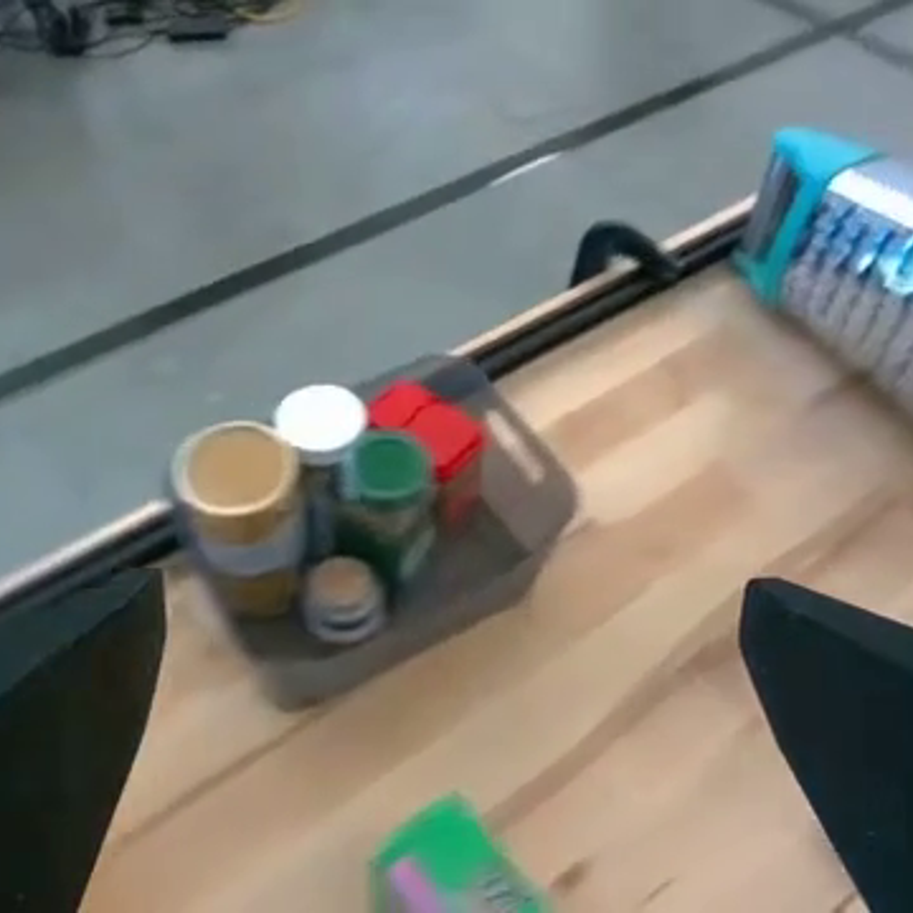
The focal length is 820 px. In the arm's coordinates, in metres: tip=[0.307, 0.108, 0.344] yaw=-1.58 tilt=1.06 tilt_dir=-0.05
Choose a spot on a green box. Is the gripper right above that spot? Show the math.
Green box: pixel (450, 861)
Going straight down, the gripper lands: below the image
Error right in the image ≈ 0.029 m
Error up in the image ≈ 0.025 m
Image right, in the arm's axes = (cos(yaw), sin(yaw)) = (cos(-1.58), sin(-1.58)) = (-0.009, -1.000)
Image up, in the arm's axes = (-sin(yaw), cos(yaw)) = (1.000, -0.009)
Move = error right × image right + error up × image up = 0.029 × (-0.009, -1.000) + 0.025 × (1.000, -0.009) = (0.025, -0.029) m
Target = tip + move = (0.307, 0.108) + (0.025, -0.029) = (0.332, 0.079) m
Length of the move = √(0.025² + (-0.029)²) = 0.038 m
Lined up (within 0.02 m)? 0.038 ≥ 0.02, so no
